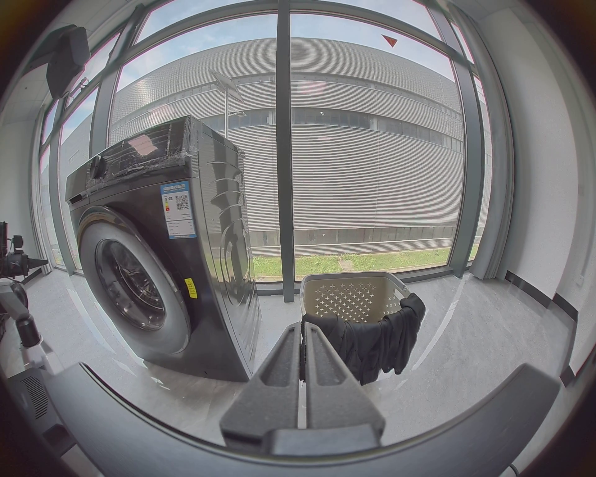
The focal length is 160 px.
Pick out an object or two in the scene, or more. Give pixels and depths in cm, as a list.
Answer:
- black garment (372, 342): 37.9 cm
- basket (354, 295): 64.1 cm

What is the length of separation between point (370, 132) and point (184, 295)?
113.7cm

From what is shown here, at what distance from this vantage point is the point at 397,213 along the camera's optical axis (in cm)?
98.3

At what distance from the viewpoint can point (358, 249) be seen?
1049mm

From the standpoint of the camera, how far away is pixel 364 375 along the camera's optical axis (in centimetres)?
37.4

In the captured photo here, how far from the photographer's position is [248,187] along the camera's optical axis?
2.846 feet

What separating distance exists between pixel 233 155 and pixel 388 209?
950 mm

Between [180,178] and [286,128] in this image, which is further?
[286,128]

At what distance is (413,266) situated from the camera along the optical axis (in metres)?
1.134

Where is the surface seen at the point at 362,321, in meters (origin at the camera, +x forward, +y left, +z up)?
(0.686, -0.302, -0.396)

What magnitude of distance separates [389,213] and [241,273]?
3.148 feet

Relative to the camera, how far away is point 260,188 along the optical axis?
871 mm

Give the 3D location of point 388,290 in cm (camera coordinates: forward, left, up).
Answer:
(58.7, -36.6, -20.9)

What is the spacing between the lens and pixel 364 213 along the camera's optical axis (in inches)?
38.23

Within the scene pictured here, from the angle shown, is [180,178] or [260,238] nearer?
[180,178]

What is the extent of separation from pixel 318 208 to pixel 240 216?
526 mm

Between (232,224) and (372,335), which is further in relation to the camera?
(232,224)

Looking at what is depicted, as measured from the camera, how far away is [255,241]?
0.977m
